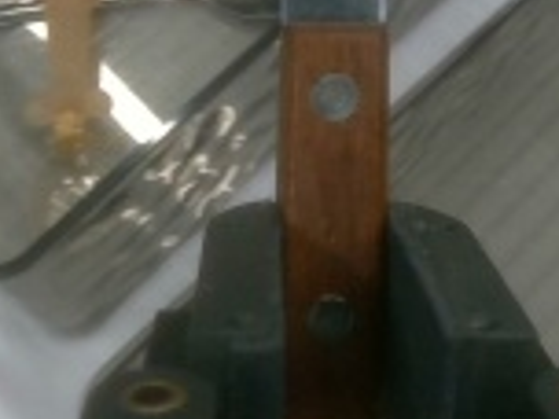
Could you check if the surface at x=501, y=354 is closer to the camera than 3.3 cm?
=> No.
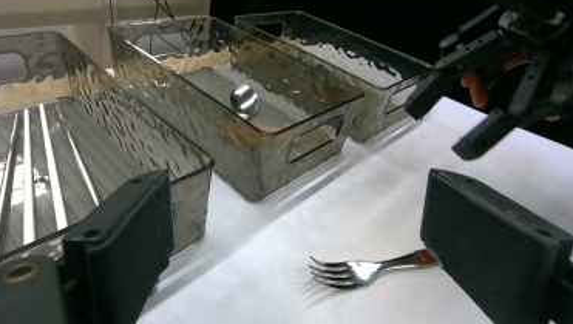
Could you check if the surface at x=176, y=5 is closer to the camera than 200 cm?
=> Yes.
